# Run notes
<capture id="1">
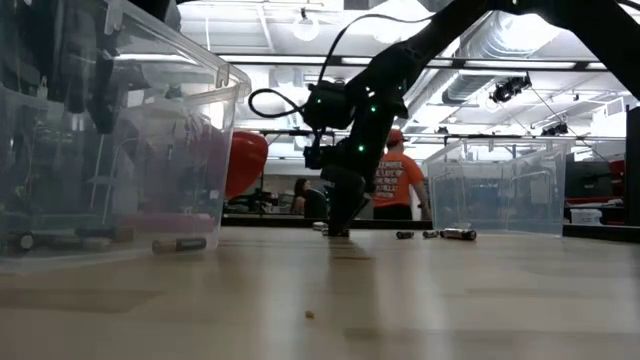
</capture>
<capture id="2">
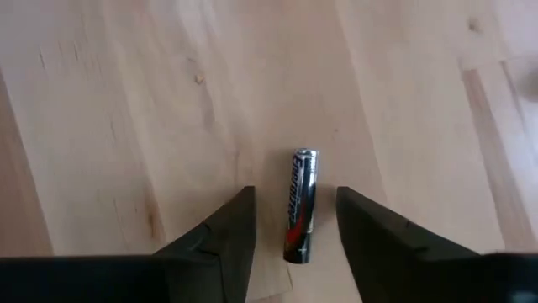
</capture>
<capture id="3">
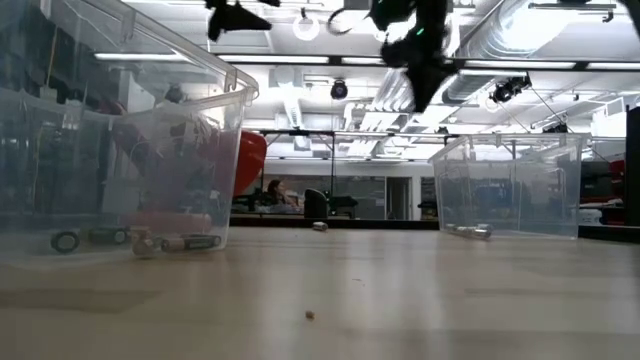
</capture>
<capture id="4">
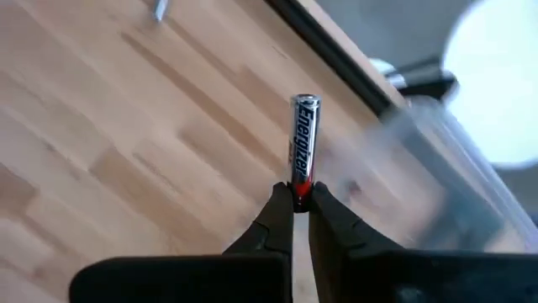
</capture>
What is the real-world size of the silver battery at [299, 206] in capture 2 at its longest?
Around 4.0 centimetres

